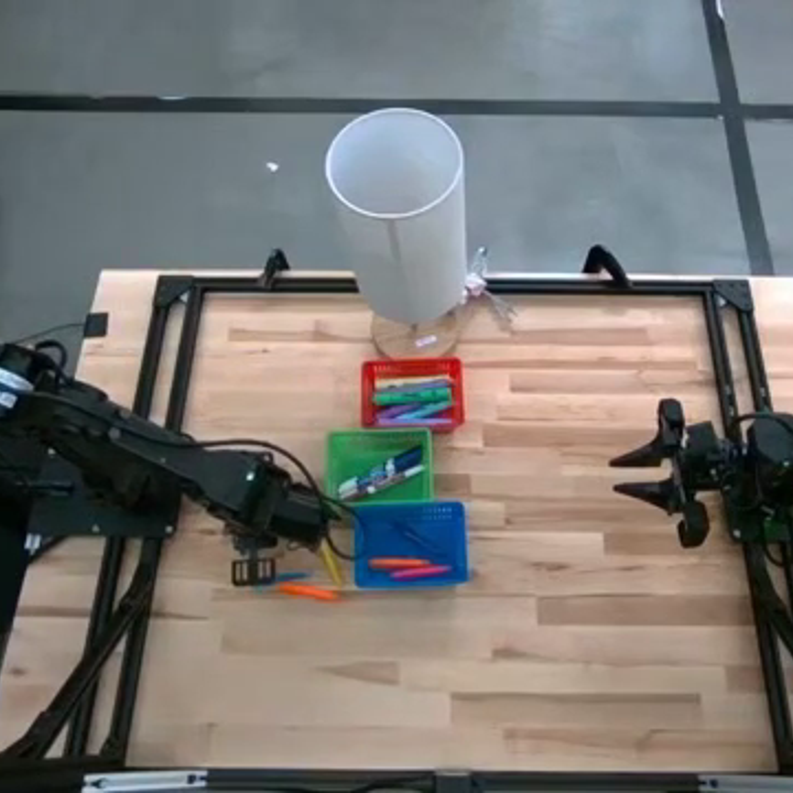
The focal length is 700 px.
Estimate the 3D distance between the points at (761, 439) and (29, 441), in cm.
76.6
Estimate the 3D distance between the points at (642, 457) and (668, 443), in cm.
3.7
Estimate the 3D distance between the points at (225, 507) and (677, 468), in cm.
54.9
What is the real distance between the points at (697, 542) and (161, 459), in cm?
62.1
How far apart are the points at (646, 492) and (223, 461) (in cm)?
50.9
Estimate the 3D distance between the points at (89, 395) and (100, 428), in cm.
3.5
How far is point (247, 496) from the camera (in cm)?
78.3
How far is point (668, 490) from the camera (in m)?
0.852
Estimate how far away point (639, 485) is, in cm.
87.4
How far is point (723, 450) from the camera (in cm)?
86.5
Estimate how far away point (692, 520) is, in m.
0.820
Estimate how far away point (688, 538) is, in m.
0.836
